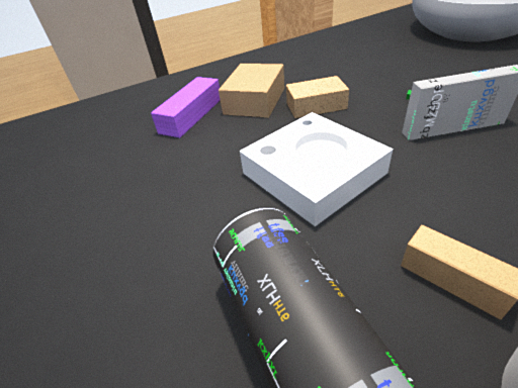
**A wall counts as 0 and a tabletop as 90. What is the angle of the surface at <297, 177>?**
90 deg.

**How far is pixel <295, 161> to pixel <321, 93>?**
12.2 cm.

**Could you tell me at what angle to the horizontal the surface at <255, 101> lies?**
90 deg.

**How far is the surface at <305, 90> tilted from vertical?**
89 deg.

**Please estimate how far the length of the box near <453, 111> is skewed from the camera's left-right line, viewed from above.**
9 deg.

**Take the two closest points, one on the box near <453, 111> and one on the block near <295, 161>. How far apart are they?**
5.3 cm.

